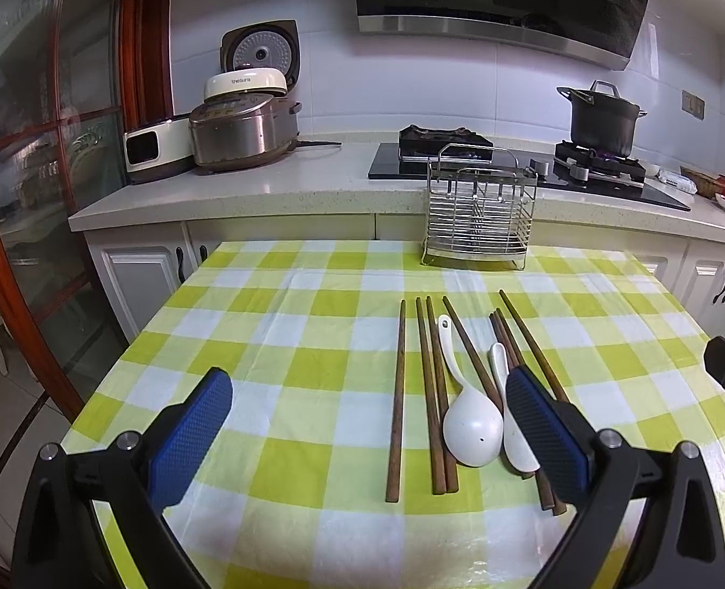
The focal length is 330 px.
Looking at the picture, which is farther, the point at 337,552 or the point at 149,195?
the point at 149,195

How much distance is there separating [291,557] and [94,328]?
4.137 feet

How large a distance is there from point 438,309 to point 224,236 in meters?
0.433

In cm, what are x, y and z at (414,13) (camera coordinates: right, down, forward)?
(14.3, -78.4, 67.2)

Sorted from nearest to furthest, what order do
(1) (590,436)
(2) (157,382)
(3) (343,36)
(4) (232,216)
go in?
(1) (590,436)
(2) (157,382)
(4) (232,216)
(3) (343,36)

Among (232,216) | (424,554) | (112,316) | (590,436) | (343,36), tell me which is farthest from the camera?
(112,316)

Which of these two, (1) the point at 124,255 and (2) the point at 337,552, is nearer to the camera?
(2) the point at 337,552

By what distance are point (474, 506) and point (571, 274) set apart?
1.336 feet

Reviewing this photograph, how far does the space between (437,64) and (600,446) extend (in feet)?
3.621

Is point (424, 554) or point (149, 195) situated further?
point (149, 195)

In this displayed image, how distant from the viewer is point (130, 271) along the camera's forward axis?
680 mm

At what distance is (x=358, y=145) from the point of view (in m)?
0.939

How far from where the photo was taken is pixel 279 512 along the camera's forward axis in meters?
0.195

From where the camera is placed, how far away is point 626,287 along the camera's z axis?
413 millimetres

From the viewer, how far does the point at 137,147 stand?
2.314 ft

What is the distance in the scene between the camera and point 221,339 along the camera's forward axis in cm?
35.9

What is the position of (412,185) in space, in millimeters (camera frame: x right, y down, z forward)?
(83, -180, 524)

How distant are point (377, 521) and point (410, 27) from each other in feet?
3.538

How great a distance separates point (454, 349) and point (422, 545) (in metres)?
0.206

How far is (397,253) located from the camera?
530mm

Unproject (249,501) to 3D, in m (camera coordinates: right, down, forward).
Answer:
(-0.084, 0.154, 0.201)

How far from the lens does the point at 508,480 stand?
0.206m

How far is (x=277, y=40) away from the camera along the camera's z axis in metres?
0.774
